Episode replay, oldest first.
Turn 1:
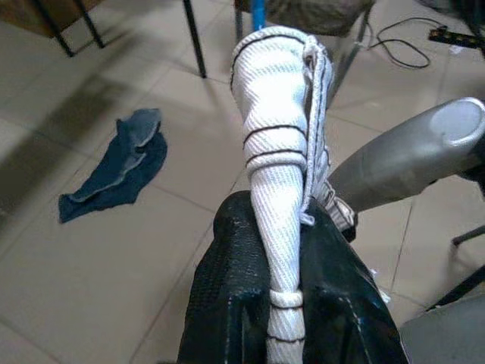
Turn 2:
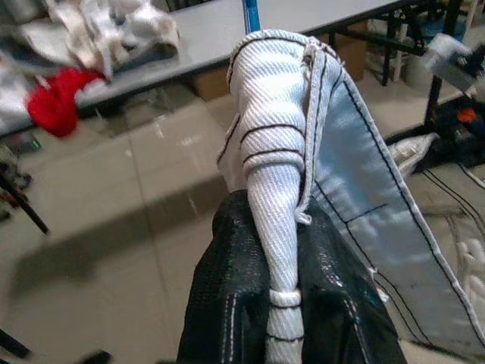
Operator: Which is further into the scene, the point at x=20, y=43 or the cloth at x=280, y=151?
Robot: The point at x=20, y=43 is more distant.
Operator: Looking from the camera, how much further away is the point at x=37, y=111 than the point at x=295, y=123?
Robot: The point at x=37, y=111 sits 47.2cm further back.
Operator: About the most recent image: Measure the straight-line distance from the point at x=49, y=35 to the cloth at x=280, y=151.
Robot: Close to 80.5cm.
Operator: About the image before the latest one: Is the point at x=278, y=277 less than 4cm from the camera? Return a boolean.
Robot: false
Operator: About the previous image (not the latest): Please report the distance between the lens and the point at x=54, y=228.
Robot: Roughly 95.7cm from the viewpoint.
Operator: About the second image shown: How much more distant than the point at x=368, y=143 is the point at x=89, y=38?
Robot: I'd say 55.4cm.
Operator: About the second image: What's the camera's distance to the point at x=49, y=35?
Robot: That's 66.4cm.
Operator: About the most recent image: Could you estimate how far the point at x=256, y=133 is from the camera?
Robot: Its depth is about 6.9cm.
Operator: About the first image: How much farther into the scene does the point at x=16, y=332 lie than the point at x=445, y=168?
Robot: Around 48.8cm deeper.
